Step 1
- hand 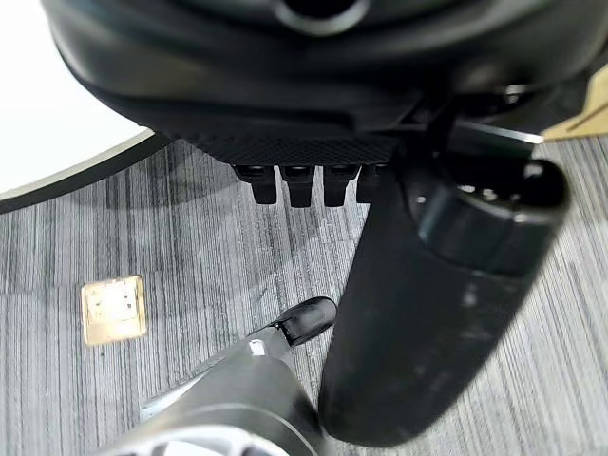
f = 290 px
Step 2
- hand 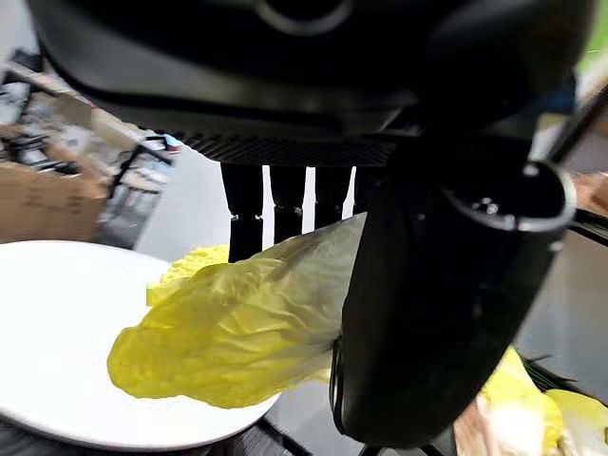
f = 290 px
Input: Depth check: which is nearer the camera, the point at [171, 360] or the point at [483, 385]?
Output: point at [483, 385]
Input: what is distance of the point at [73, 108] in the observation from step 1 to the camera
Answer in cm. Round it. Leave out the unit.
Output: 24
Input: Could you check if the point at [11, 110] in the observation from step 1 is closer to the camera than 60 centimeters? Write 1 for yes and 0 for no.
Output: 1
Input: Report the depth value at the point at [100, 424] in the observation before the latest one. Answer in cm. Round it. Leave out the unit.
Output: 55
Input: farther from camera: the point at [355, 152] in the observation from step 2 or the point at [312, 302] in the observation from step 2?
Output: point at [312, 302] in the observation from step 2
